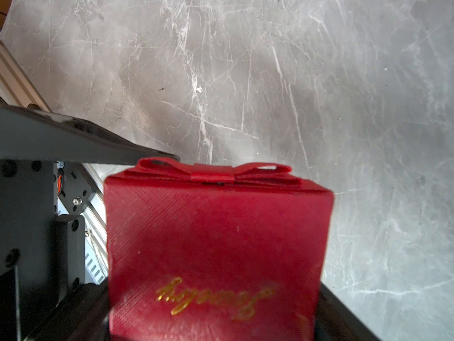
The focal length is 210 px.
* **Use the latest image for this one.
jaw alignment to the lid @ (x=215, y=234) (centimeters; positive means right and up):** [+0, +3]
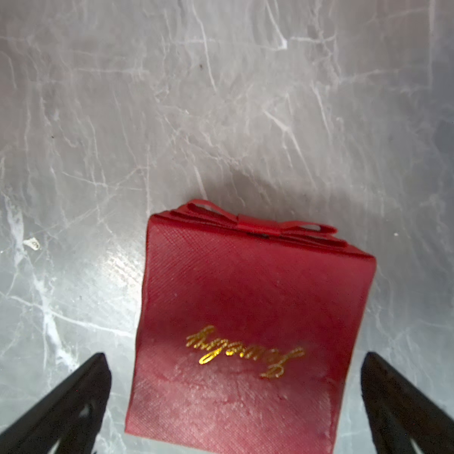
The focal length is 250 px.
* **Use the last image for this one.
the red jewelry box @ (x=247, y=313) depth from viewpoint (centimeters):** 10
